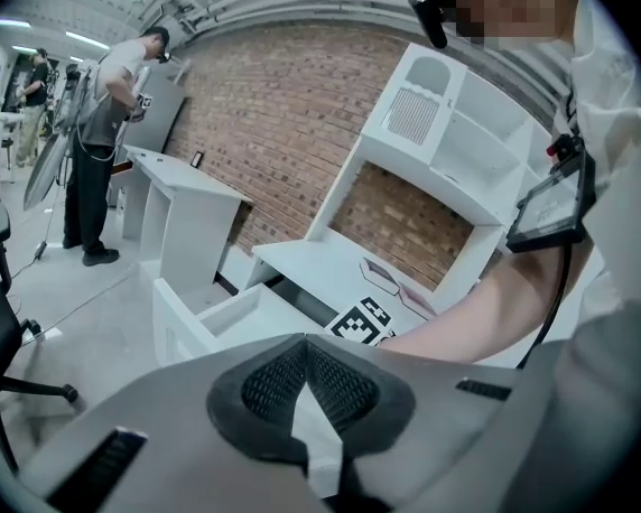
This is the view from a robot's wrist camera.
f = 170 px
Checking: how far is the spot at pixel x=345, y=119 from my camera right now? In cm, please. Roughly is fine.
89
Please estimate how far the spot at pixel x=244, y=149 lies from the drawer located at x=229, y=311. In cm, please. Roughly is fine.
125
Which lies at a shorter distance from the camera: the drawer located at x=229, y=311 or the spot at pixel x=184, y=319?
spot at pixel x=184, y=319
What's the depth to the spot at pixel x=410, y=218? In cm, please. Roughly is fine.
90
